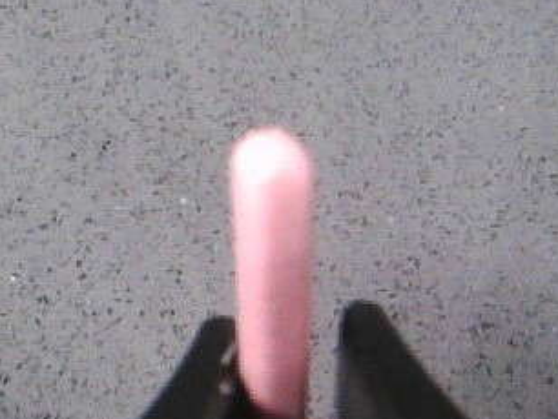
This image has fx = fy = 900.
How far is the chopstick near column 268, row 212 located from point column 278, row 170?
Answer: 0.4cm
How far is point column 155, row 104 located from point column 31, row 334?
Answer: 9.7cm
How far is point column 175, row 6 located from point column 4, row 73?
Answer: 7.4cm
